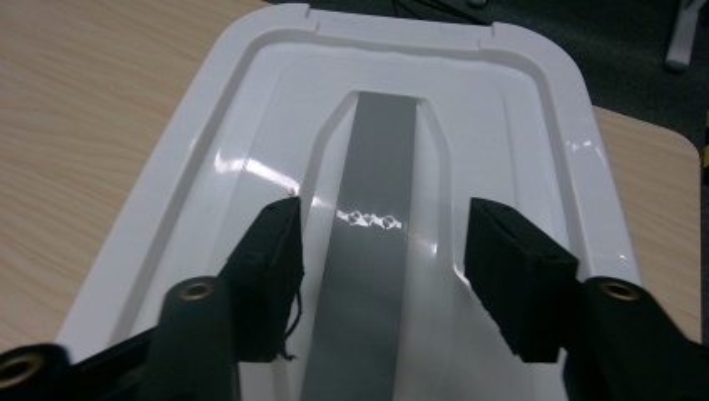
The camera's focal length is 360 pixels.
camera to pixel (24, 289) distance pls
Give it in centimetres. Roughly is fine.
Around 24 cm.
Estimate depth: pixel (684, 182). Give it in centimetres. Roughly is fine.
About 30 cm from the camera.
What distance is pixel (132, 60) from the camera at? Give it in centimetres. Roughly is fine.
Maybe 36 cm.
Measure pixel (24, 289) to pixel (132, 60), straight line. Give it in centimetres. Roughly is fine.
23 cm
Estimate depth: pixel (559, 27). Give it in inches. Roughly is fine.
I'd say 56 in.
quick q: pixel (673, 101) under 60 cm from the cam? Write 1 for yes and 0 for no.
0
